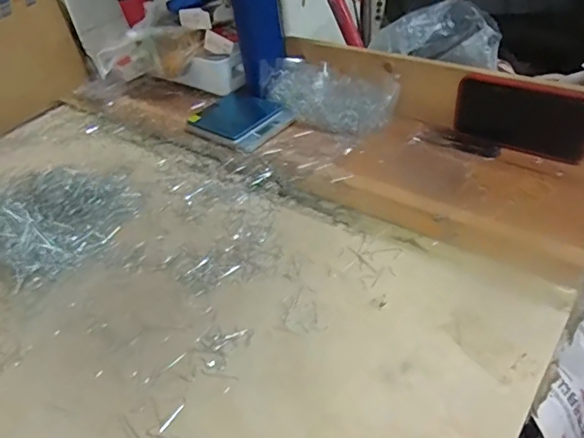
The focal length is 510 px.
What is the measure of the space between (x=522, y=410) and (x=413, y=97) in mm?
416

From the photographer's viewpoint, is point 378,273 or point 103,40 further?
point 103,40

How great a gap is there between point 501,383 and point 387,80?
42.1cm

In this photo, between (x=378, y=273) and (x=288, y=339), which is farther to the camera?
(x=378, y=273)

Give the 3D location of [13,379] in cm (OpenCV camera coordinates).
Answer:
(-23.7, 13.6, 44.4)

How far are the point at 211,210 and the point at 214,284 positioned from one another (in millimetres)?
122

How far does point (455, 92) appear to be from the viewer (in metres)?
0.616

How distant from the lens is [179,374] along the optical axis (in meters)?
0.425

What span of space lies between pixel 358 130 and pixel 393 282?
0.258 metres

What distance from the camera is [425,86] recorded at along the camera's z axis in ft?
2.107

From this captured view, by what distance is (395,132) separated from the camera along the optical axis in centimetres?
65.9

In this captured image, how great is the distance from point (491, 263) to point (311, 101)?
321mm

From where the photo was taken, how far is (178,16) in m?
0.787

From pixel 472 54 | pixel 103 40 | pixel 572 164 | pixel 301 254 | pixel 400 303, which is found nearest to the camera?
pixel 400 303

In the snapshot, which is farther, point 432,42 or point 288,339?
point 432,42

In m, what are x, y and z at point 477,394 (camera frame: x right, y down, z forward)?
(0.140, 0.132, 0.381)

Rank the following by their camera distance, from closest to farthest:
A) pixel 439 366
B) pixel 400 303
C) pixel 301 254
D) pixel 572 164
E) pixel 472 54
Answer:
1. pixel 439 366
2. pixel 400 303
3. pixel 301 254
4. pixel 572 164
5. pixel 472 54

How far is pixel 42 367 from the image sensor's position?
0.449 m

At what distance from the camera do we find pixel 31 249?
528mm

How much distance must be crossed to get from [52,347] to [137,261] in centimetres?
11.3

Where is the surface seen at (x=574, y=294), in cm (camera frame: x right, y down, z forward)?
(24.7, 6.6, 43.9)

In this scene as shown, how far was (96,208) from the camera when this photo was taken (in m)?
0.602

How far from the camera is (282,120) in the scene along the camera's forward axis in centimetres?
69.8
